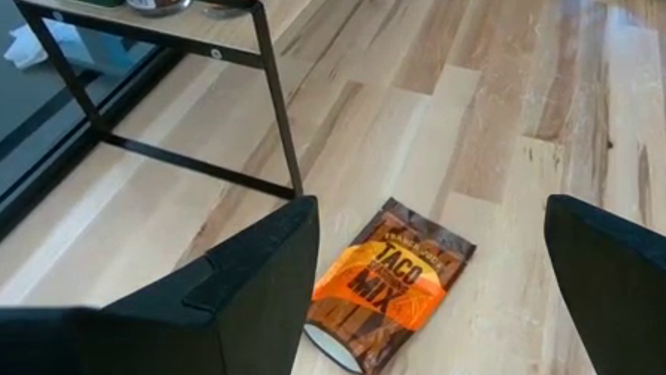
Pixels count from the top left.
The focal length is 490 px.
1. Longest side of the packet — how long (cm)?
It's about 12.6 cm long.
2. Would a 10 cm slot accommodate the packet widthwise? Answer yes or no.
Yes
